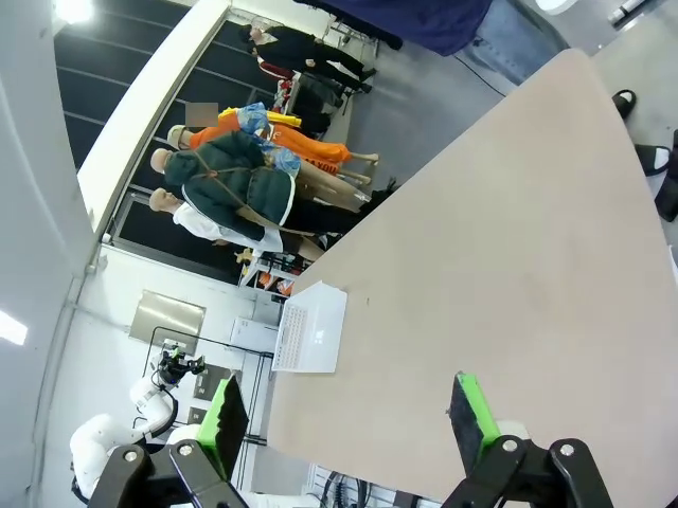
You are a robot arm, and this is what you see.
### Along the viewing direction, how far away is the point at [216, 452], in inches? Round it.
4 in.

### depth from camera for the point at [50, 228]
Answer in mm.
2448 mm.

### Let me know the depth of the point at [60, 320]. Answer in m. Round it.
3.16 m.

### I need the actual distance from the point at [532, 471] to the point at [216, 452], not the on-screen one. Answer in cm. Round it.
9 cm.

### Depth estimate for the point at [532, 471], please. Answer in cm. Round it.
9 cm.

